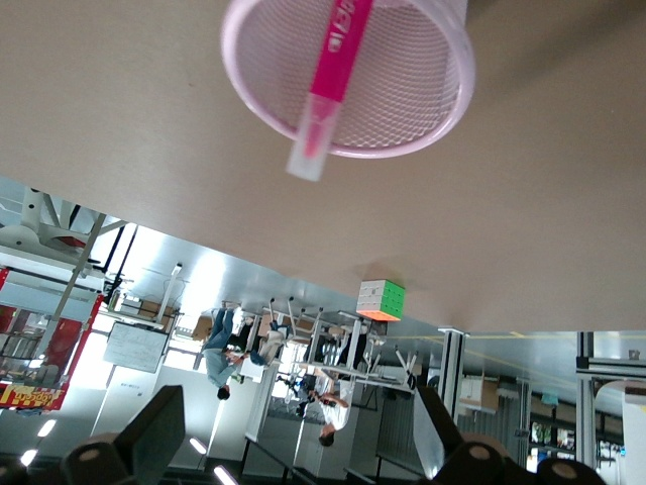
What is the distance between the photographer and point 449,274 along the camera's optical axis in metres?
0.603

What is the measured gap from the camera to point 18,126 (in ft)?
1.385

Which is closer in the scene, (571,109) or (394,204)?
(571,109)

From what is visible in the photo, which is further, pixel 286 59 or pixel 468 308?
pixel 468 308

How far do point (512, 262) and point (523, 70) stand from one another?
0.330 meters

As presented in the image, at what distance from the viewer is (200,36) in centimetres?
25.6

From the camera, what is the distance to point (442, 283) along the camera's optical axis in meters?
0.656

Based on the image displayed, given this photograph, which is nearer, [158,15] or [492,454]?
[492,454]

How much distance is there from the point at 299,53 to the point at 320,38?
0.044ft

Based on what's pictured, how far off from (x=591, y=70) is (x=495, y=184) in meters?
0.135

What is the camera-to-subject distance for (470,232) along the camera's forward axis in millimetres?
452

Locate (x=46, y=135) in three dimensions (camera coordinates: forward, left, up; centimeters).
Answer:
(43.0, 31.0, 12.3)

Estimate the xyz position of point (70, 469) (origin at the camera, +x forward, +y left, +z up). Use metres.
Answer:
(0.098, 0.065, -0.056)

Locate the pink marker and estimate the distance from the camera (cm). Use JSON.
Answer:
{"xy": [337, 61], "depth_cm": 15.6}

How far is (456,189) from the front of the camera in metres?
0.369

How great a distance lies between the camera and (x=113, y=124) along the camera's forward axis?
1.252ft

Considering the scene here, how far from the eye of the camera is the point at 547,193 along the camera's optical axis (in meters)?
0.345

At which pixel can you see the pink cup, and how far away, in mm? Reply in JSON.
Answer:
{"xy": [405, 91], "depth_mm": 172}

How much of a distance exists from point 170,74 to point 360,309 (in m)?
0.518
